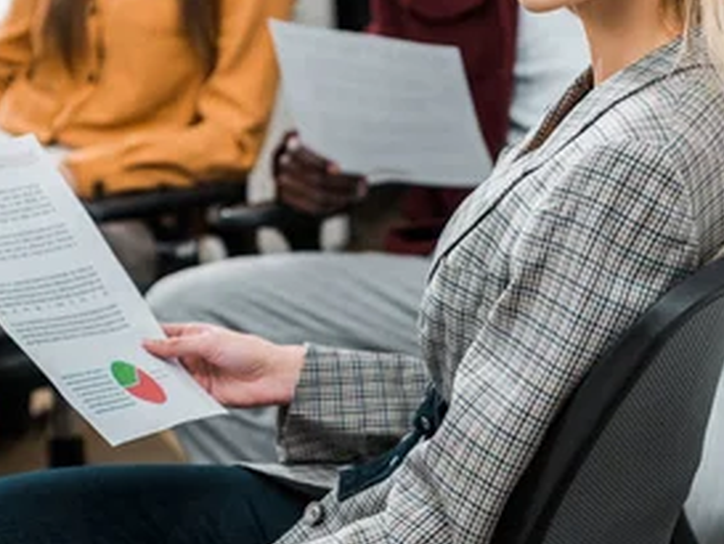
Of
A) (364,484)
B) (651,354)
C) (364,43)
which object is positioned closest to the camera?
(651,354)

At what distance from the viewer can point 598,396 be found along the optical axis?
115cm

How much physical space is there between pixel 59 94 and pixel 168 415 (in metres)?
1.38

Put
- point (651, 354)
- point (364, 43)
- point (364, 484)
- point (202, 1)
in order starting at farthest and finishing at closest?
point (202, 1), point (364, 43), point (364, 484), point (651, 354)

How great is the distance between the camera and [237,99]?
2631 millimetres

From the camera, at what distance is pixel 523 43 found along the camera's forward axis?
2.41 meters

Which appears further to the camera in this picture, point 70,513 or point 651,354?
point 70,513

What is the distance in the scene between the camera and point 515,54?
2399 millimetres

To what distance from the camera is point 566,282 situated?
3.93ft

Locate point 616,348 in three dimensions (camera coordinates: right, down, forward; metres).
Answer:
(0.14, 0.04, 1.15)

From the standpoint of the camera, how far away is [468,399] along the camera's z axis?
1.22 metres

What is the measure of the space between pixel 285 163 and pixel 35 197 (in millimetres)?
849

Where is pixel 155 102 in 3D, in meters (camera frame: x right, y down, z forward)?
(-0.28, -0.23, 2.72)

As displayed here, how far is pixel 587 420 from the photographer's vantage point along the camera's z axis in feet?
3.78

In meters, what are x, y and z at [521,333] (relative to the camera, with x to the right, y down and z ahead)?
(0.09, 0.04, 1.21)

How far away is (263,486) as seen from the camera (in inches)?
63.4

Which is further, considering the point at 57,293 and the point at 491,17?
the point at 491,17

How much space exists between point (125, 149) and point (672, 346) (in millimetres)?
1479

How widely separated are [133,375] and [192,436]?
0.75 metres

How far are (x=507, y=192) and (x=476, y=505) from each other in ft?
0.69

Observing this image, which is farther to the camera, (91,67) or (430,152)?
(91,67)

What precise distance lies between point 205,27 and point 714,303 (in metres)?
1.58

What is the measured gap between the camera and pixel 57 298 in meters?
1.52
